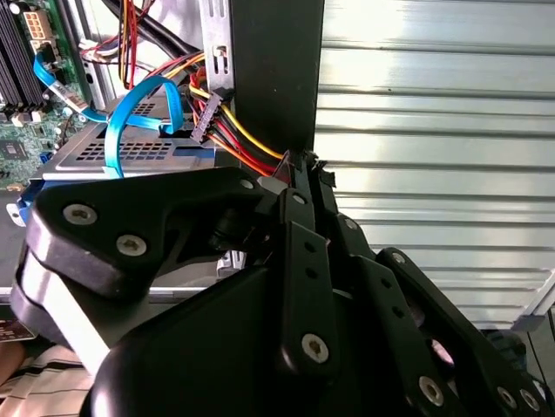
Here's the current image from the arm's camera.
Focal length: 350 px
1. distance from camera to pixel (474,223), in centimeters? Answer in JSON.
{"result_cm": 42.8}
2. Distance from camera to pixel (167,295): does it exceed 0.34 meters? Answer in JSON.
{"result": false}
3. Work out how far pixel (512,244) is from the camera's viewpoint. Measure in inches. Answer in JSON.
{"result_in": 17.7}
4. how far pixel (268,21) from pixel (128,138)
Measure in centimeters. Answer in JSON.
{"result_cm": 15.7}
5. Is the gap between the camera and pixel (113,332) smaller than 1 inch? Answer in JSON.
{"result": false}
